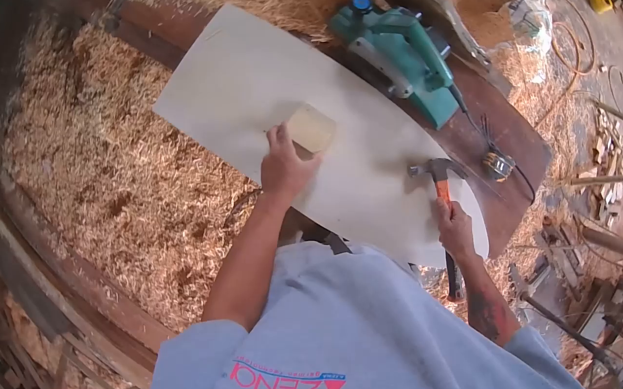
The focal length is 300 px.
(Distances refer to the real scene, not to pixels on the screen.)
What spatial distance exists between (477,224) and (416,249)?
162 millimetres

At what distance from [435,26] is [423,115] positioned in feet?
0.68

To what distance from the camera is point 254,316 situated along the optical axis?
1.239 ft

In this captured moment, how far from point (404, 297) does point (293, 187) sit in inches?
11.09

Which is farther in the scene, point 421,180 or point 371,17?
point 421,180

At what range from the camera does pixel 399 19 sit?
0.45 metres

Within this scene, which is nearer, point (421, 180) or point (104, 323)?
point (421, 180)

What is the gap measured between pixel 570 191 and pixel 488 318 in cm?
151.8

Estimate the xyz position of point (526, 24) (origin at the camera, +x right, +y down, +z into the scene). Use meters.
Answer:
(1.106, -0.877, 1.055)

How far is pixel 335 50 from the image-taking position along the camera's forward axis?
590mm

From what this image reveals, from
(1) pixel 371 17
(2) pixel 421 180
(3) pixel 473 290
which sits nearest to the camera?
(3) pixel 473 290

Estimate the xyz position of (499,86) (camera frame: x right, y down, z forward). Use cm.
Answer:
(46.4, -26.6, 59.9)

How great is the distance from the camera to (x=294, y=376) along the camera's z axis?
241mm

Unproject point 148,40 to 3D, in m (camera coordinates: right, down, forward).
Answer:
(-0.399, -0.377, 0.585)

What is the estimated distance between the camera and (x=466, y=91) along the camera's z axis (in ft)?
2.03

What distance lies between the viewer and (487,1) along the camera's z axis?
1198mm

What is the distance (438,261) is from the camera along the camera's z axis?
61.3 centimetres

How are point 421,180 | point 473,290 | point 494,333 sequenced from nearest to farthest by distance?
point 494,333, point 473,290, point 421,180

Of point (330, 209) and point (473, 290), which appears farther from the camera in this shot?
point (330, 209)

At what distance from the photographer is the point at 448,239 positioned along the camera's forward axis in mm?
535

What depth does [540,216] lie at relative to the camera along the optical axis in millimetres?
1316

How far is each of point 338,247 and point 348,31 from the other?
0.43 metres

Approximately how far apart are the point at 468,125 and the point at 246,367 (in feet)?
2.09
